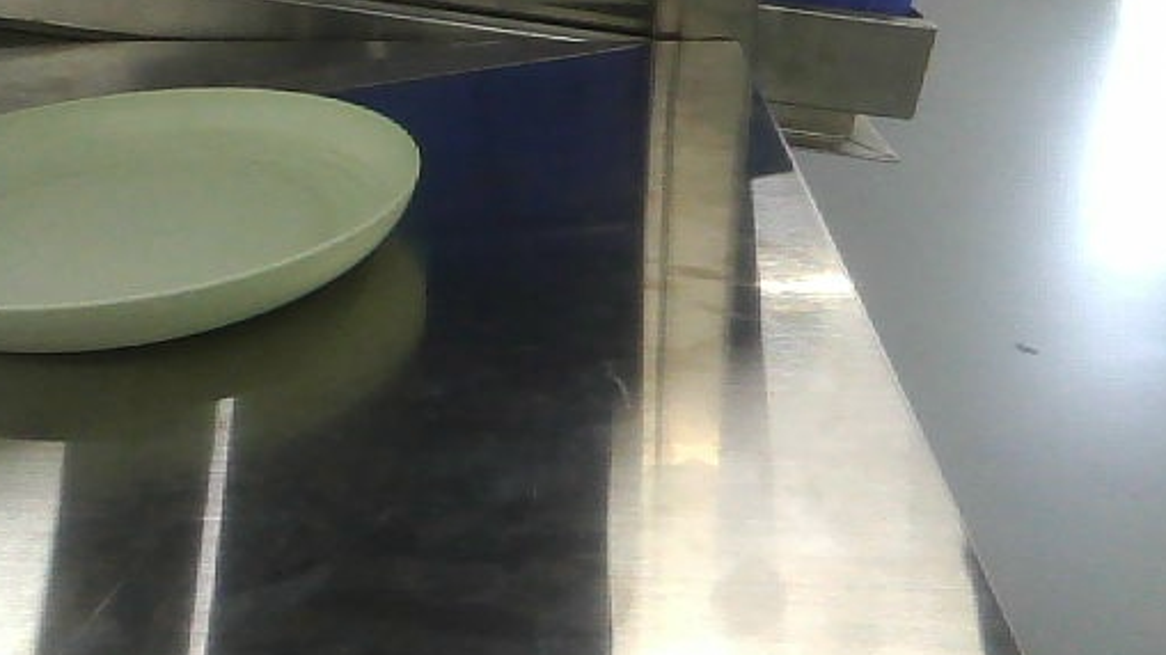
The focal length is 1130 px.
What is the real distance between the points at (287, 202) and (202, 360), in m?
0.12
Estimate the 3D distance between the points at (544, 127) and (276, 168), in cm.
36.0
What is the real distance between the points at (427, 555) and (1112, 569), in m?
1.38
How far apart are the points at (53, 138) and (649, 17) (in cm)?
40.6
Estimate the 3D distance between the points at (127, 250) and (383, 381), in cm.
11.3
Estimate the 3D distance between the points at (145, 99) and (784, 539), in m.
0.38
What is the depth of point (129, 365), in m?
0.38
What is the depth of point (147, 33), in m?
0.76
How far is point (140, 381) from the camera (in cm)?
37.2
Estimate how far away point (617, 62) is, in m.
0.82
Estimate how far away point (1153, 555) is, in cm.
141.0
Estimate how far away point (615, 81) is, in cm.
83.3
